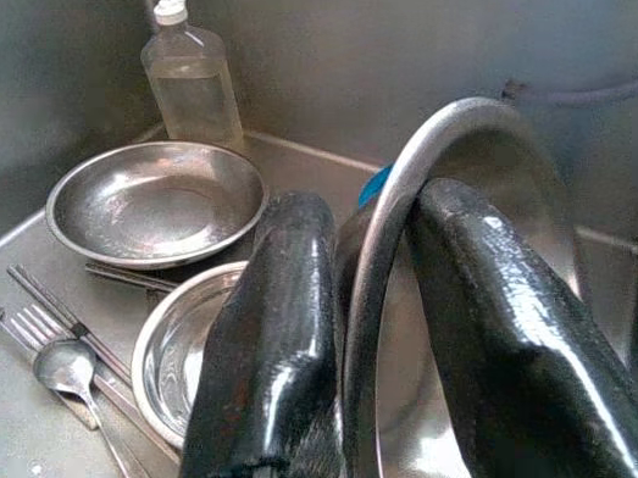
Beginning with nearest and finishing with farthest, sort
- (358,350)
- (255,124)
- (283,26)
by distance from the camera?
(358,350)
(283,26)
(255,124)

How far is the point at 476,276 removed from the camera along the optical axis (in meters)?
0.07

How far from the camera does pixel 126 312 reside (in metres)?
0.38

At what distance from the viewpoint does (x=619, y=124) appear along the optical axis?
342 mm

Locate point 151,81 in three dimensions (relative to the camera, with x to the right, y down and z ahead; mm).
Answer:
(-161, -152, 459)

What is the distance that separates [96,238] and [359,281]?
1.295 ft

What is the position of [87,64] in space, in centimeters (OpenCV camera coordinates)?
(-22.2, -16.7, 45.4)

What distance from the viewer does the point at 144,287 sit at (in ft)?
1.30

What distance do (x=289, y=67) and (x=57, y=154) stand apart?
23.8 cm

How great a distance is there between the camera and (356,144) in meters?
0.48

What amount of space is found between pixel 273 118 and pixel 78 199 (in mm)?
209

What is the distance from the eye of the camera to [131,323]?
14.72 inches

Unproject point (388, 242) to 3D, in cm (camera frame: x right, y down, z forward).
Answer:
(1.2, 0.0, 8.7)

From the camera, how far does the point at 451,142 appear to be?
109 millimetres

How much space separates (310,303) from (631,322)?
15.01 inches

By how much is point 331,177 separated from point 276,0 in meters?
0.17

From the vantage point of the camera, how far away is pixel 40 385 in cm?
33.7

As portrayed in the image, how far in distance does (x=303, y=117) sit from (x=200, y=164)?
0.12 meters

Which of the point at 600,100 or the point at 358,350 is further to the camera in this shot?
the point at 600,100

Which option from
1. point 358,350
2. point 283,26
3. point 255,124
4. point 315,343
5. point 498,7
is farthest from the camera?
point 255,124

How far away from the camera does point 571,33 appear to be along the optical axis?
32.1 cm

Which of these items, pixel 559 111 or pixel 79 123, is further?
pixel 79 123

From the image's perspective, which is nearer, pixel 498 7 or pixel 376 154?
pixel 498 7
